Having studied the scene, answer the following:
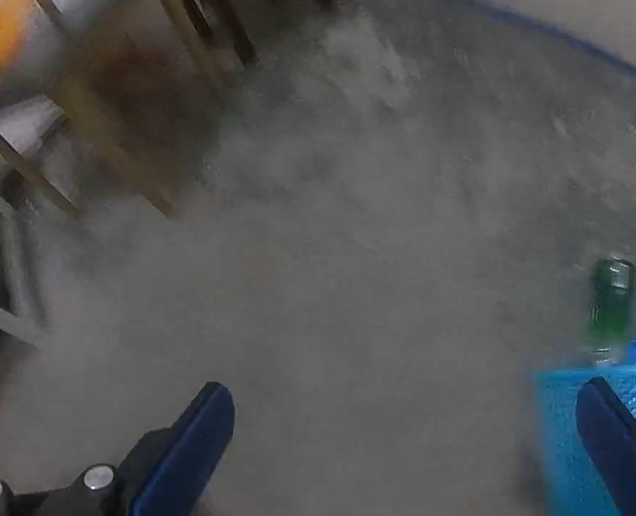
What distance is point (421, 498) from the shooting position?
1.583 feet

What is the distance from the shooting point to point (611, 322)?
1.601 ft

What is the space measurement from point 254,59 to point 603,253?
2.764 ft

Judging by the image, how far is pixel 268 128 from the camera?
836 millimetres

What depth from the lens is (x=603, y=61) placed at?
672 millimetres

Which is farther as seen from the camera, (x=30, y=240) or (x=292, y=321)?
(x=30, y=240)

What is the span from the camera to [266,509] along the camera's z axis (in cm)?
54.1

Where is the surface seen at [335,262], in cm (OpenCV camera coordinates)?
(2.7, 0.6, 66.5)

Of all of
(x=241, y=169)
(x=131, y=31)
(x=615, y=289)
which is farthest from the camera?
(x=131, y=31)

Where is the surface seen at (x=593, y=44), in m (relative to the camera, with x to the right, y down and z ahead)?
(0.537, -0.447, 0.691)

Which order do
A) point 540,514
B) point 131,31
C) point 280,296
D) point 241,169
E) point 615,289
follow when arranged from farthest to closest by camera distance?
point 131,31
point 241,169
point 280,296
point 615,289
point 540,514

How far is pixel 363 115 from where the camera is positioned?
775mm

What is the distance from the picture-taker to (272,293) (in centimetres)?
67.9

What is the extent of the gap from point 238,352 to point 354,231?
257mm

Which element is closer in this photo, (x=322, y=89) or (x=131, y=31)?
(x=322, y=89)

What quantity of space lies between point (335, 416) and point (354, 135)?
47.2 cm

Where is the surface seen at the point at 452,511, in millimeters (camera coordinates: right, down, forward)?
(153, 315, 462)

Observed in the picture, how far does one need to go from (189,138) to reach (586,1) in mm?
863

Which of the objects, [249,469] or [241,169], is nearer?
[249,469]

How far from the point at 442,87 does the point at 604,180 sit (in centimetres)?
34.2

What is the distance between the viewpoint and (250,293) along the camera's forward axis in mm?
691

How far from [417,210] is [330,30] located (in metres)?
0.55

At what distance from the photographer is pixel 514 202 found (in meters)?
0.61
